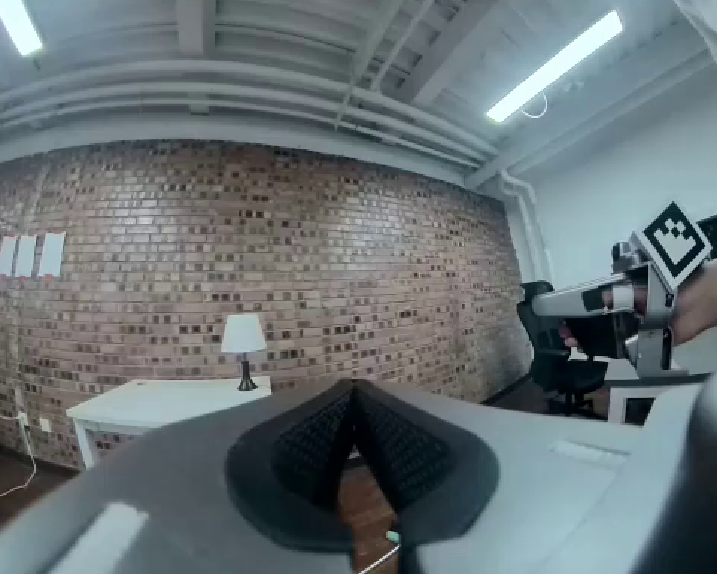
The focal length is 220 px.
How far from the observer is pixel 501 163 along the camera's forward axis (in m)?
1.984

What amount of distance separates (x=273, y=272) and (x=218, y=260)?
0.352m

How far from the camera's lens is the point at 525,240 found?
2596 mm

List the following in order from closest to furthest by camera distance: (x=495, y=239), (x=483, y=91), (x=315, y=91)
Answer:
(x=315, y=91), (x=483, y=91), (x=495, y=239)

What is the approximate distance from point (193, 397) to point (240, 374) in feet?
1.267

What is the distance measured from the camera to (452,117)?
195.4 centimetres

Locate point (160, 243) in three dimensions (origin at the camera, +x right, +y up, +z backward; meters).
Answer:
(-1.210, 0.245, -1.076)

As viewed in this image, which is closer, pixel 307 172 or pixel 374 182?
pixel 307 172

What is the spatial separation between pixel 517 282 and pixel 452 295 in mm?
1342

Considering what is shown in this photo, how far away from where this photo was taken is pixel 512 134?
2.189 metres

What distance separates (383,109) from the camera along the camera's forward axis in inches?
62.11

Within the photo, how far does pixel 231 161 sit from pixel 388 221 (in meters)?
1.303

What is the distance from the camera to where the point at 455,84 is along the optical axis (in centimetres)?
157.0

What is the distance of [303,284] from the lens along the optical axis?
1434mm

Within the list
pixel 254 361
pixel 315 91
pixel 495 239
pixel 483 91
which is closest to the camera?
pixel 254 361

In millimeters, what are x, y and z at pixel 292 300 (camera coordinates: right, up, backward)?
(-416, -88, -1389)

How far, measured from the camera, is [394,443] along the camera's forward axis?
78 mm

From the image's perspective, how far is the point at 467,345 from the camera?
1.982m

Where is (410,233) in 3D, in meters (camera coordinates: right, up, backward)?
(0.457, 0.465, -1.889)

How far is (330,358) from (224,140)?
69.47 inches

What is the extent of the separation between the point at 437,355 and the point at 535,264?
1.698 m

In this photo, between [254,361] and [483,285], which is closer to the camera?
[254,361]

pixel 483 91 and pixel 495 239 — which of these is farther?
pixel 495 239
